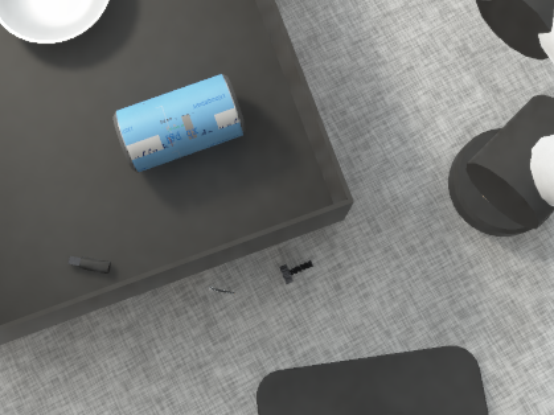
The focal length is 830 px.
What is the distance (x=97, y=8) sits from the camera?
877 mm

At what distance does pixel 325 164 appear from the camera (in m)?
0.805

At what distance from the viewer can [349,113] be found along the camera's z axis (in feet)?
2.878

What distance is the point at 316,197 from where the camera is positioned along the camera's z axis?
2.825 ft

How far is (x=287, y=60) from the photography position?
80.5 centimetres

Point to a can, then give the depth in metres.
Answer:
(179, 123), 0.807 metres

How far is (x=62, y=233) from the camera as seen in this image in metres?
0.857

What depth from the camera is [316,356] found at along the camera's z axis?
2.759 feet

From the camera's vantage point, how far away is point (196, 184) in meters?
0.864
